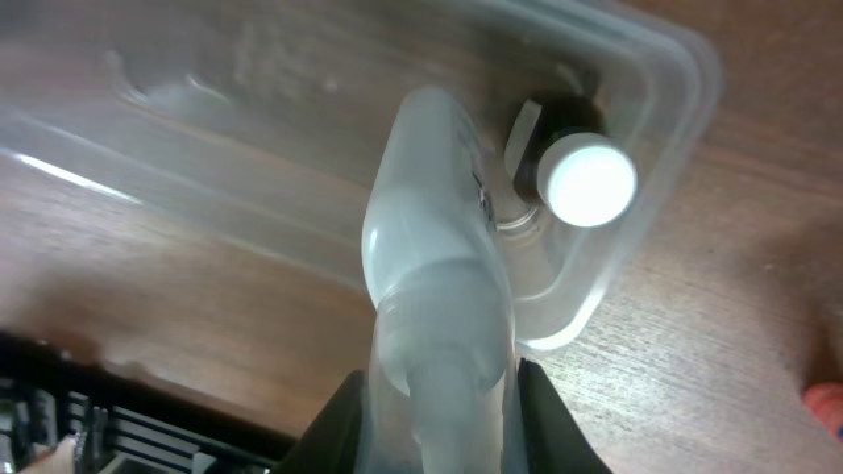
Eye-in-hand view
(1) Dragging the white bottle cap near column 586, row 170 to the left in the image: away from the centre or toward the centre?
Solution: toward the centre
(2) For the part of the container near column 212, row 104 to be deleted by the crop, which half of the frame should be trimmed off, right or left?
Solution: left
